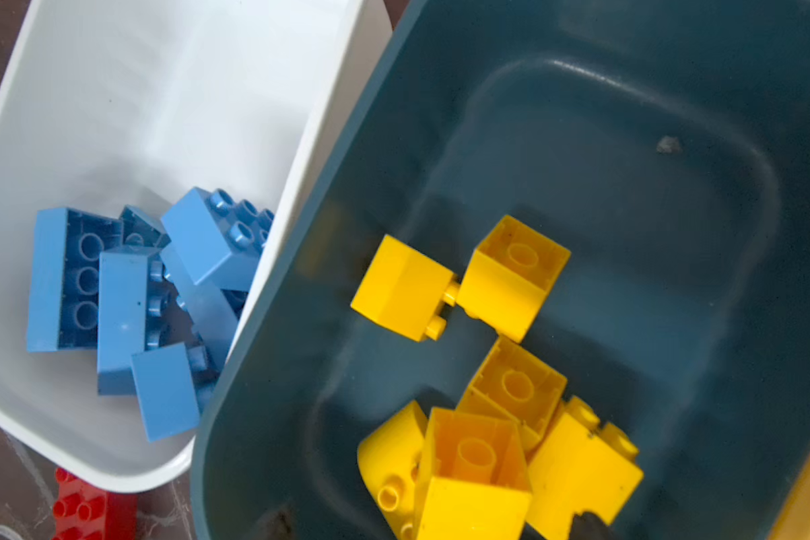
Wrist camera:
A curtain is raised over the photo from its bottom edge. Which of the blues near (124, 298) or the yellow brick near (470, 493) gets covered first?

the yellow brick

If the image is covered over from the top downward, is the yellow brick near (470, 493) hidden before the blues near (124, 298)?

no

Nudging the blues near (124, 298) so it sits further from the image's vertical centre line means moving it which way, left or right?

left

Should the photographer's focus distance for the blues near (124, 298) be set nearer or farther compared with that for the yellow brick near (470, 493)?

farther

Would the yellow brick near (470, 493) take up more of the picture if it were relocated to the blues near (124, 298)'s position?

no

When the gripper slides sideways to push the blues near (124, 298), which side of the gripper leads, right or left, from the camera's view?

left

